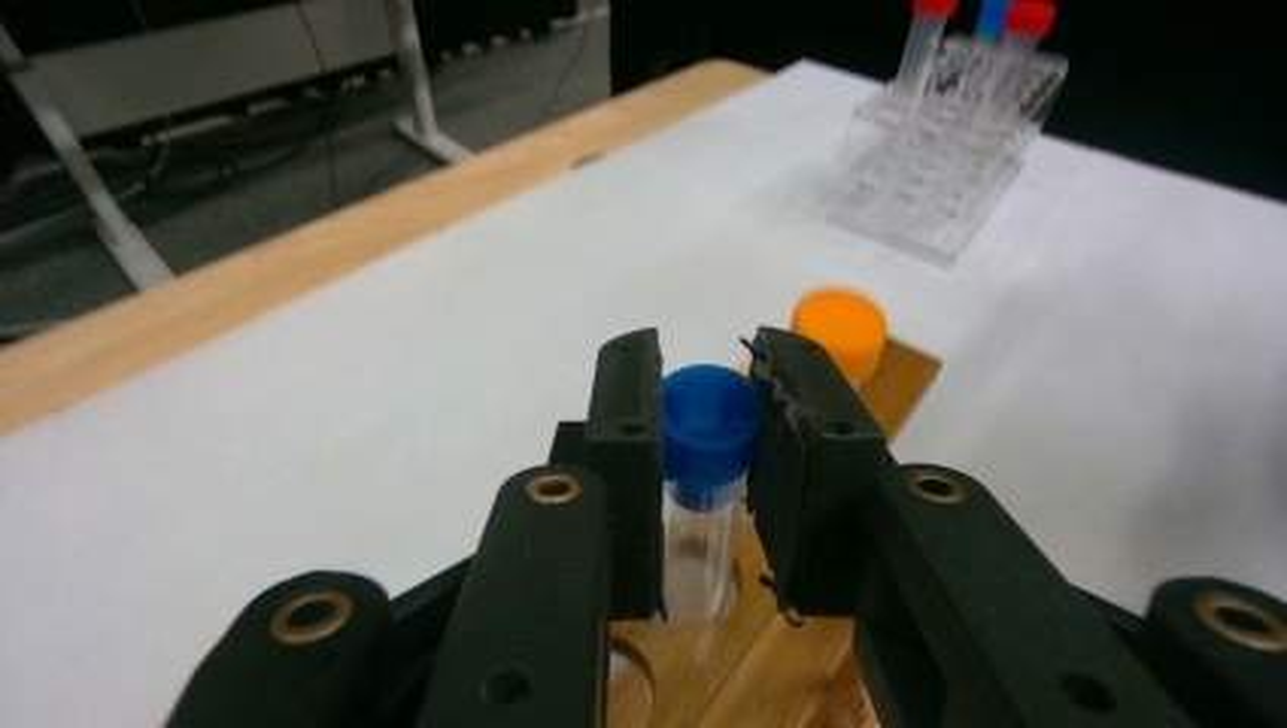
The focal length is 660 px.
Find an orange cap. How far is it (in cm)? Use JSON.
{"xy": [839, 332], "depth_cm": 14.3}
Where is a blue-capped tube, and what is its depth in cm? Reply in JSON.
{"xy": [705, 456], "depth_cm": 9.1}
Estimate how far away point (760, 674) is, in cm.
19.7
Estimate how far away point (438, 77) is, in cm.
216.7
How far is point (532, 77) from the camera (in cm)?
219.3
